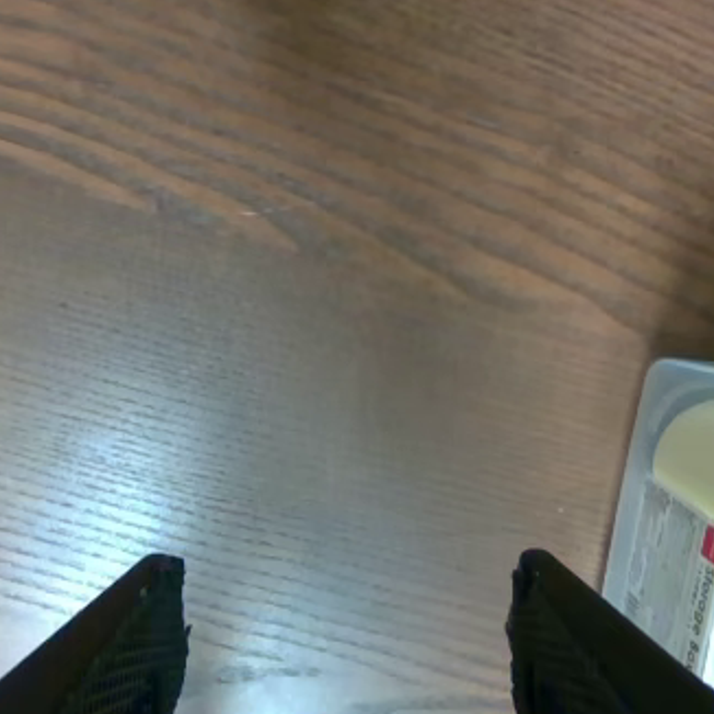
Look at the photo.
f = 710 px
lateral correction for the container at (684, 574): right
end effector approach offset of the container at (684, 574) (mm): 126
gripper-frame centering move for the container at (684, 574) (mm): 131 to the right, 123 down
